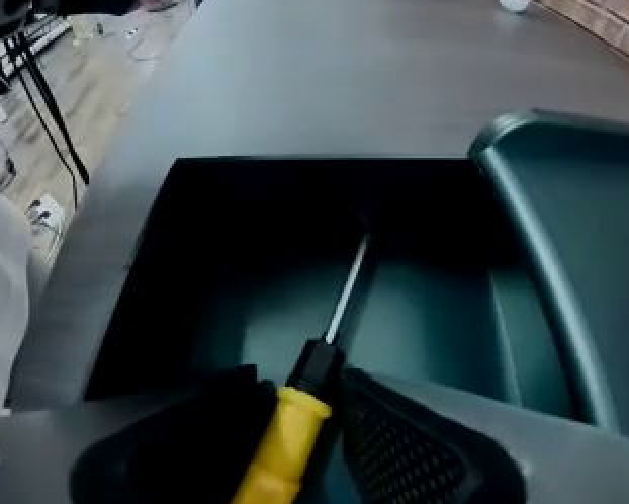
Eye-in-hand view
**Compute the norm of the vector from the screwdriver at (259, 494) to pixel (472, 92). No need to be exact.**
32cm

**depth from camera for the screwdriver at (259, 494)
No need to be exact.**
9cm

**how far away is pixel (393, 383) from the camera in this shot
No need to be exact.**
8cm

**how far past pixel (510, 334) is pixel (213, 88), depth-wise
No need to be exact.**
13cm

**Estimate the distance between the camera and pixel (243, 355). No need to be exact.**
12cm

**Would you say pixel (94, 254) is behind pixel (472, 92), depth-wise, from the camera's view?**
no

**Estimate the distance that separates pixel (213, 88) and pixel (243, 355). No need to be exact.**
24cm

